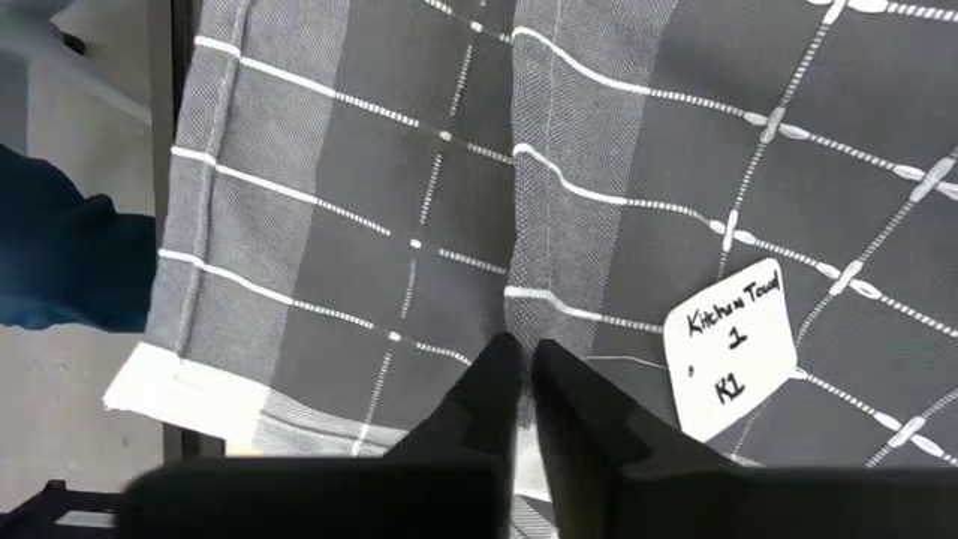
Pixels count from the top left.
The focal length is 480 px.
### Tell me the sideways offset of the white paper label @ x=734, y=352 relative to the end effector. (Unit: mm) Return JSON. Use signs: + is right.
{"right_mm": 67}

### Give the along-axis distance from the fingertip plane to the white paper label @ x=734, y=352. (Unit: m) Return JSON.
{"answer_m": 0.033}

